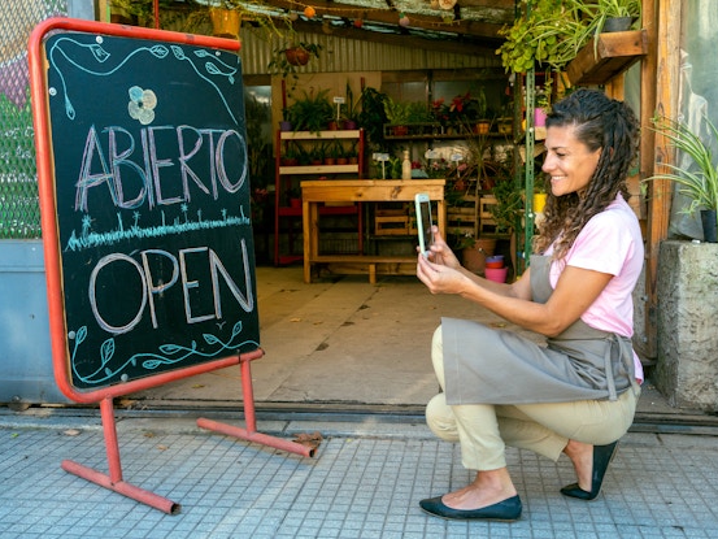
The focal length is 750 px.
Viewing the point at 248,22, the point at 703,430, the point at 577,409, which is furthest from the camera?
the point at 248,22

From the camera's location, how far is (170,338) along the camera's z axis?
2892mm

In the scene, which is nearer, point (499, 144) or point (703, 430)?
point (703, 430)

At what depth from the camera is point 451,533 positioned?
244 centimetres

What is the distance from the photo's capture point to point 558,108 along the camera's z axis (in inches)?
93.8

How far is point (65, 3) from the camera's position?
3.47 metres

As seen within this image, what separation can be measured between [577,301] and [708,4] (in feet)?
6.83

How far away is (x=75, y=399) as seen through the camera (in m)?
2.62

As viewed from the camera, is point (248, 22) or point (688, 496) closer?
point (688, 496)

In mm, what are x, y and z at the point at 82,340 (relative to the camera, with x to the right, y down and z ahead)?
(-972, 251, 2638)

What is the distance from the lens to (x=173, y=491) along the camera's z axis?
282cm

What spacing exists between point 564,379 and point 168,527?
4.60 feet

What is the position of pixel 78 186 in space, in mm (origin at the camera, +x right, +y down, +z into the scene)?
(-981, -291, 2624)

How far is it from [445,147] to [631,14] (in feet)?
20.7

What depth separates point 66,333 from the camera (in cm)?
260

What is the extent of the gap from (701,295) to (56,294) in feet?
8.77

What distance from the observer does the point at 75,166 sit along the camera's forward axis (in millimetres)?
2615

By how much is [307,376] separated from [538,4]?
299 cm

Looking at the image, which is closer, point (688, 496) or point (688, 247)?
point (688, 496)

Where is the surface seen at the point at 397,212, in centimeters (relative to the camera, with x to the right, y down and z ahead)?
(45, -67, 870)

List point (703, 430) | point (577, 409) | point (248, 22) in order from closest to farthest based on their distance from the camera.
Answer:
point (577, 409), point (703, 430), point (248, 22)

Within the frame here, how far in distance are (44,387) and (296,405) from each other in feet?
4.11

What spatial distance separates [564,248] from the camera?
2.43 metres
